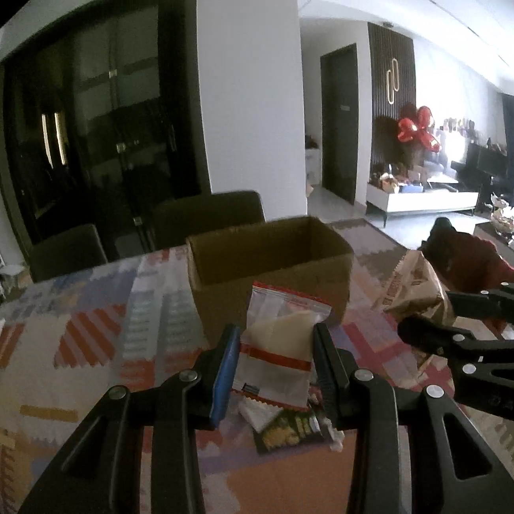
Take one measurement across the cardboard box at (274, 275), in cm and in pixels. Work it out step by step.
Real size ~ 22.3 cm
Opposite edges: (191, 291), (353, 260)
Size in pixels = sqrt((353 - 191)**2 + (291 - 260)**2) = 165 px
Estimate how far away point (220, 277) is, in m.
0.450
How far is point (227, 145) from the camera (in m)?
1.238
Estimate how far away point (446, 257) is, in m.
0.641
